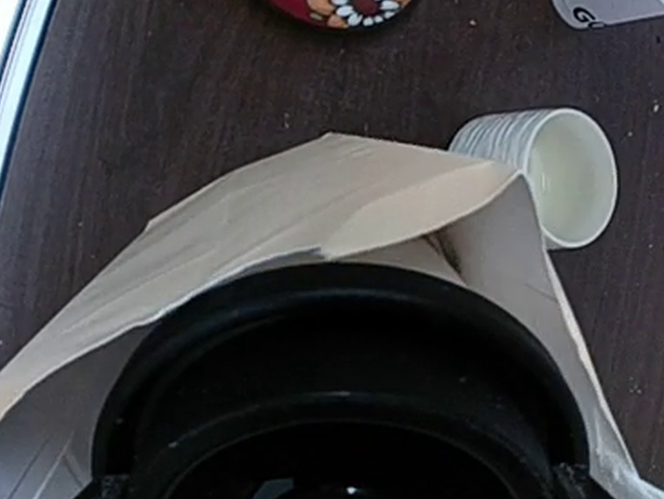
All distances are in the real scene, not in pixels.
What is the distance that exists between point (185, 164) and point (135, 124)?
1.52 inches

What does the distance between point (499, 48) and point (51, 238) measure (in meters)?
0.351

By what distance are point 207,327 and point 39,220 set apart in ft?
0.904

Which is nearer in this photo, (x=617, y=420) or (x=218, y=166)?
(x=218, y=166)

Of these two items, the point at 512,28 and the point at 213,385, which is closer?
the point at 213,385

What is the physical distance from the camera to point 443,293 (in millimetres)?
90

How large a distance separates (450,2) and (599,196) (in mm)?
181

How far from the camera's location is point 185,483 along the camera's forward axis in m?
0.083

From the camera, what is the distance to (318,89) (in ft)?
1.276

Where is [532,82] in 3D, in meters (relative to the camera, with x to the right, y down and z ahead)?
(0.162, -0.132, 0.466)

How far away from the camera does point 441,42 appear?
42.7 cm

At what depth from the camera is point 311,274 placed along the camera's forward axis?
90 millimetres

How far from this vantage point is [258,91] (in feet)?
1.222

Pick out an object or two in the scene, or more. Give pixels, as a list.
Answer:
- brown paper bag [287, 225]

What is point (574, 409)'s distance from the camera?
3.72 inches

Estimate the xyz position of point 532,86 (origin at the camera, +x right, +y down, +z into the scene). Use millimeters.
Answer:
(162, -129, 466)

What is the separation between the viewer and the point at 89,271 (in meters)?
0.335
